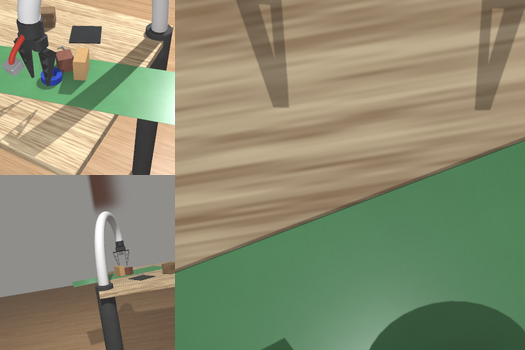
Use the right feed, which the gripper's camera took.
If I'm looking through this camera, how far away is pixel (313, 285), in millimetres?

152 millimetres.

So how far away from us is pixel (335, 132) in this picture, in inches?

5.4 inches.

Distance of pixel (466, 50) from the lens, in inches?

5.0 inches.

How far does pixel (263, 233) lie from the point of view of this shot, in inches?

5.9 inches.

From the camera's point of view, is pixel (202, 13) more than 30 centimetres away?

No.

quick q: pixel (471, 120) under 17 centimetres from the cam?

Yes.

